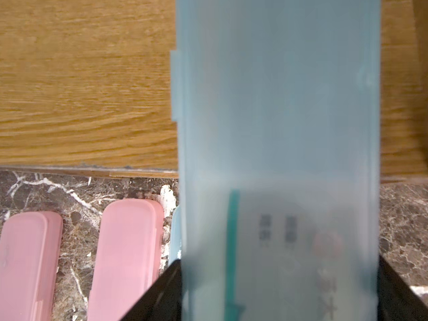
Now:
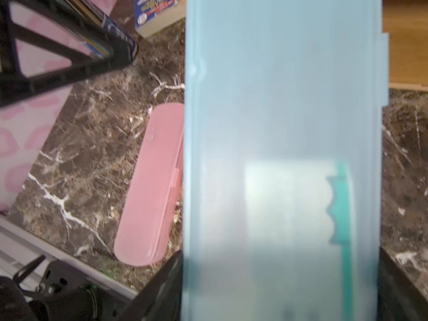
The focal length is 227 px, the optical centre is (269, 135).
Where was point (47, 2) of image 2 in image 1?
moved
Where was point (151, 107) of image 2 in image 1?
[8, 212]
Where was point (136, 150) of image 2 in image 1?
out of view
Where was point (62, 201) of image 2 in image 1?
out of view
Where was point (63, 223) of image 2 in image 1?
out of view
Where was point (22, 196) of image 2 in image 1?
out of view
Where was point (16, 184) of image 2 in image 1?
out of view
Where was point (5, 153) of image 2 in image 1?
out of view
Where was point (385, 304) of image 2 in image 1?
on the gripper
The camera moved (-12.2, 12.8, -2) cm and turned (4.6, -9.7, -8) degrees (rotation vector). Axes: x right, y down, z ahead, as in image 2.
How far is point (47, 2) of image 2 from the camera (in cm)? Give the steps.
Match in image 1: it moved, so can't triangulate
Estimated depth ≈ 12.0 cm
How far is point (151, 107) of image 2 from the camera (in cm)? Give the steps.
Match in image 1: (8, 212)
Lens distortion: small, but non-square pixels can throw off triangulation
Estimated depth ≈ 39.8 cm
